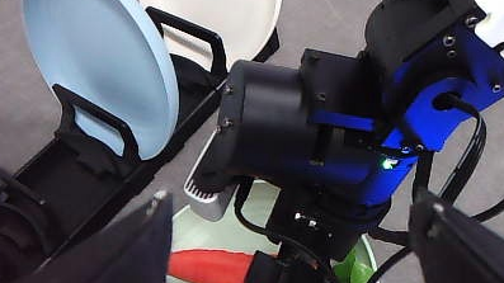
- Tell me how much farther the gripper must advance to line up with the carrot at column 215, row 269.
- Looks like 23.6 cm.
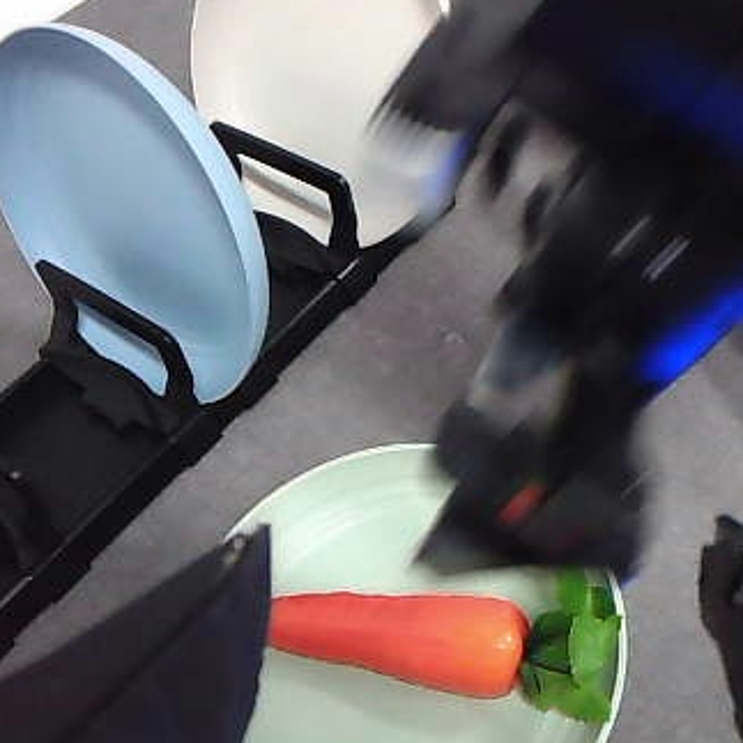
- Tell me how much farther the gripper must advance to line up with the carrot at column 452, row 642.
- Looks like 26.0 cm.
